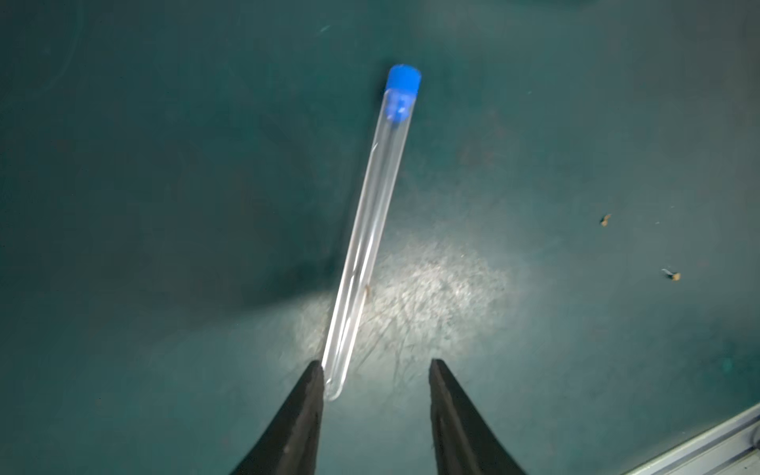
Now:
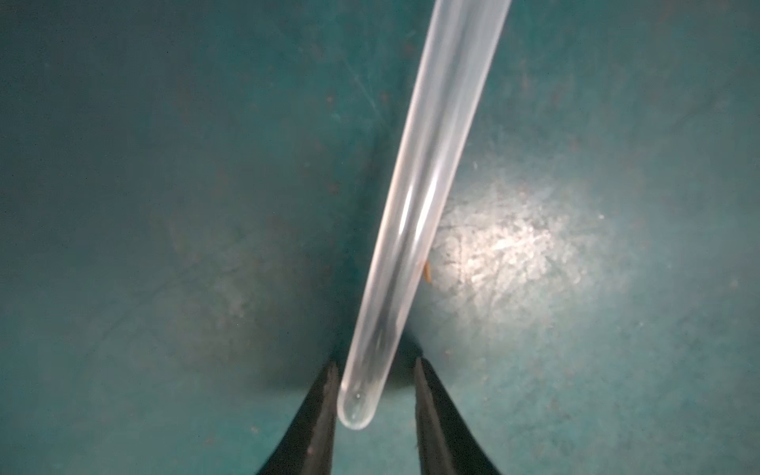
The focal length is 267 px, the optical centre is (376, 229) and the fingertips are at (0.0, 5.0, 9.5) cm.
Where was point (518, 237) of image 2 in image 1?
[423, 269]
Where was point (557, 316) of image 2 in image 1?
[451, 313]
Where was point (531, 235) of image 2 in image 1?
[430, 267]
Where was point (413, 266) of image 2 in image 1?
[362, 287]
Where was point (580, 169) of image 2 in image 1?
[448, 233]
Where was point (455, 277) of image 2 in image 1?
[393, 295]
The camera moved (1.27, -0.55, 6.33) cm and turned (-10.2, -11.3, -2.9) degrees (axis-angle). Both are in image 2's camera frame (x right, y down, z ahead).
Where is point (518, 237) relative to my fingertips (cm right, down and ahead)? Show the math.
In image 1: (423, 269)
Lens distortion: small
Corrected for the turn = (423, 269) rotated by (10.2, 11.3, 2.9) degrees = (478, 226)
Parallax in x = 478 - 518 = -40 px
Pixels from centre = 478 - 376 = 102 px
Depth = (focal length * move right - pixels from centre * move ahead) / parallax = (267 * 1.27 - 102 * 6.33) / (-40) = (339.09 - 645.66) / (-40) = -306.57 / (-40) = 7.7 cm
Right of the camera = (x - centre x) * depth / focal length = (518 - 376) * 7.7 / 267 = 4.1 cm
Down from the camera = (y - centre y) * depth / focal length = (237 - 229) * 7.7 / 267 = 0.2 cm
Offset = (right, down, depth) - fingertips = (4.1, 0.2, 7.7) - (0.0, 5.0, 9.5) = (4.1, -4.8, -1.8) cm
If I closed now, would that point be between the fingertips? no
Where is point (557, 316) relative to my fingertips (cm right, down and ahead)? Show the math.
In image 1: (451, 313)
Lens distortion: small
Corrected for the turn = (451, 313) rotated by (10.2, 11.3, 2.9) degrees = (504, 272)
Parallax in x = 504 - 557 = -53 px
Pixels from centre = 504 - 376 = 128 px
Depth = (focal length * move right - pixels from centre * move ahead) / parallax = (267 * 1.27 - 128 * 6.33) / (-53) = (339.09 - 810.24) / (-53) = -471.15 / (-53) = 8.9 cm
Right of the camera ≈ 6.1 cm
Down from the camera ≈ 2.7 cm
Offset = (right, down, depth) - fingertips = (6.1, 2.7, 8.9) - (0.0, 5.0, 9.5) = (6.1, -2.3, -0.6) cm
If I closed now, would that point be between the fingertips? no
